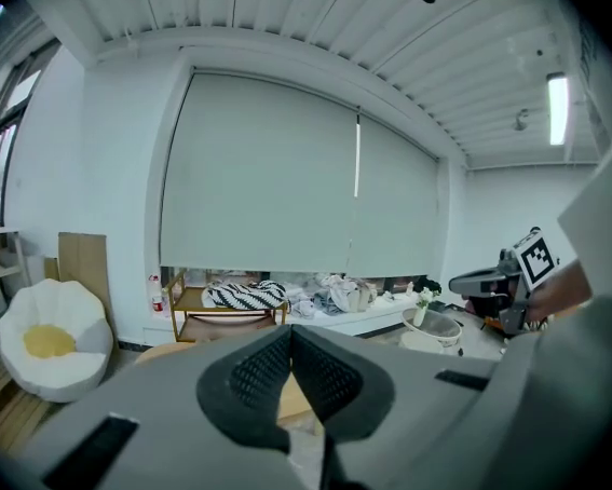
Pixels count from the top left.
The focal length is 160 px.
[INFO] camera range to pixel x=310, y=182 (m): 1.43
[INFO] pixel x=158, y=305 distance from pixel x=349, y=215 (m): 1.88
[INFO] pixel x=158, y=305 distance from viewpoint (m): 0.92
[INFO] pixel x=415, y=176 to pixel x=257, y=161 straight line (m): 2.08
[INFO] which farther pixel x=415, y=176 or pixel x=388, y=109: pixel x=415, y=176
[INFO] nearest pick (pixel x=380, y=289, pixel x=257, y=161): pixel x=257, y=161
